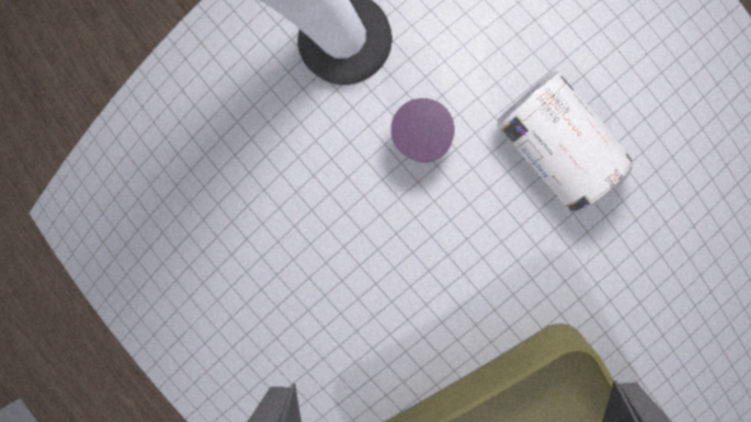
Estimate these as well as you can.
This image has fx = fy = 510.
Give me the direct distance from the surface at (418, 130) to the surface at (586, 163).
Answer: 14.3 centimetres
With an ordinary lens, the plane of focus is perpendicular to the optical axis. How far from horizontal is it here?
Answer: 9 degrees
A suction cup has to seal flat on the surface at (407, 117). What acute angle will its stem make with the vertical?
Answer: 0 degrees
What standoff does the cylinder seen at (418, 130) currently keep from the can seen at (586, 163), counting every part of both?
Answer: 3.7 centimetres
